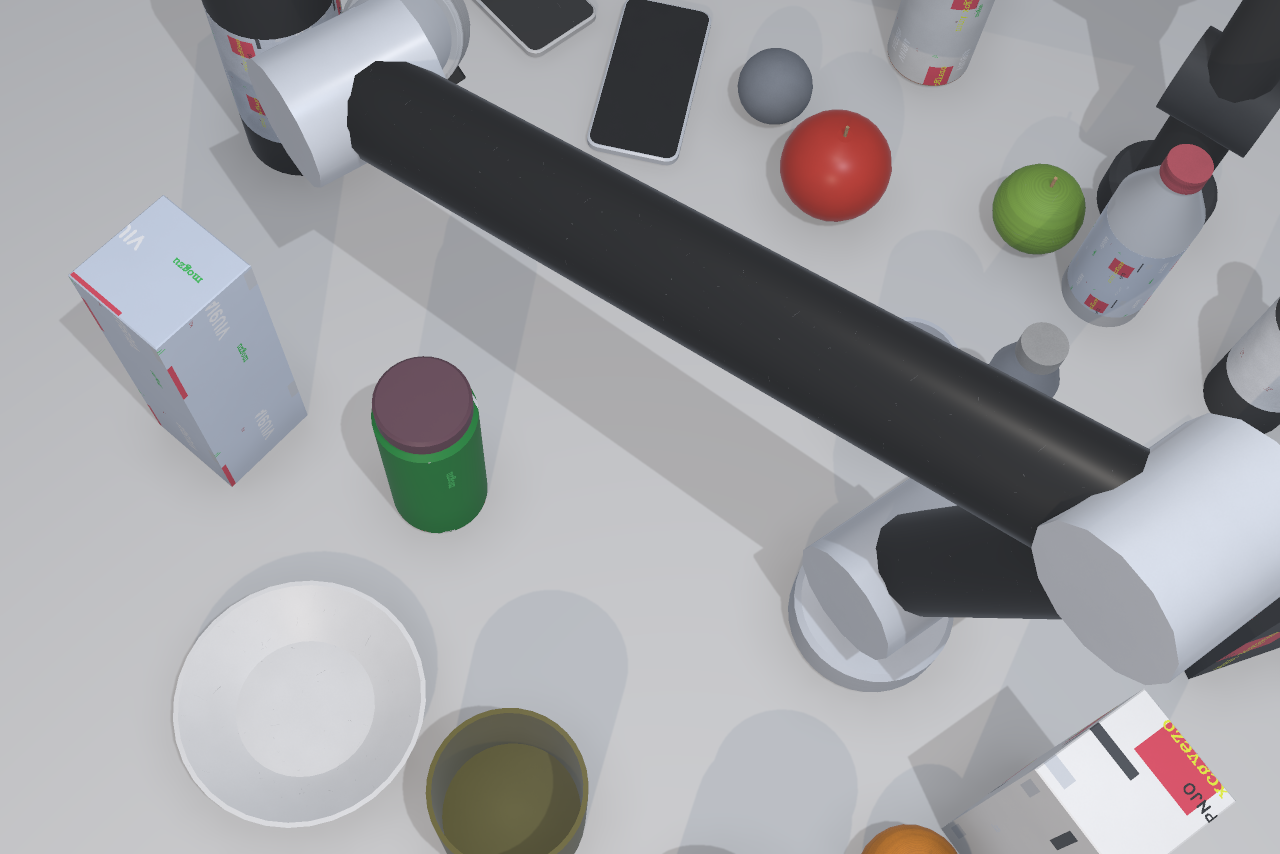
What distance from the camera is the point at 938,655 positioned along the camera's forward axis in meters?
0.950

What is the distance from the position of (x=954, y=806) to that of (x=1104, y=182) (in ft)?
1.579

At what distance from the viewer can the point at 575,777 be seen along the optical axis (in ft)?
2.889

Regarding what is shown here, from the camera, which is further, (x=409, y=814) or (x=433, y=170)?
(x=409, y=814)

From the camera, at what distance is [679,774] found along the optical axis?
909mm

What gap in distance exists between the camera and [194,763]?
2.867 feet

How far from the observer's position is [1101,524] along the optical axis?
22.26 inches

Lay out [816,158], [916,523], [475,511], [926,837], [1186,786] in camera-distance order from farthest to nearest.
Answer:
[816,158] → [475,511] → [926,837] → [916,523] → [1186,786]

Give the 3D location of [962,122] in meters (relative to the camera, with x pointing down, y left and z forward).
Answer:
(-0.237, -0.251, 1.126)

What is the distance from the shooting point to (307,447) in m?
0.986

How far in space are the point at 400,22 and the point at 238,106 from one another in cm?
28.9

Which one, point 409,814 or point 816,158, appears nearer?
point 409,814

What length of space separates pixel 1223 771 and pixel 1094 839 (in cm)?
26.3

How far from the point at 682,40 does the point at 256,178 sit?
0.345 metres

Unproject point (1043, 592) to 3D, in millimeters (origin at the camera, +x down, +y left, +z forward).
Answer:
(75, -182, 652)

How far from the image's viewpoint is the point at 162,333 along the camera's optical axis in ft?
2.593

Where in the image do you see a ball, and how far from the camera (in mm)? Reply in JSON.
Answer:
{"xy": [775, 86], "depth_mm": 1068}

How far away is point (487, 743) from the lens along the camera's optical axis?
2.928 feet

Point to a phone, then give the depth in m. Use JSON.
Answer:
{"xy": [649, 82], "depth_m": 1.116}
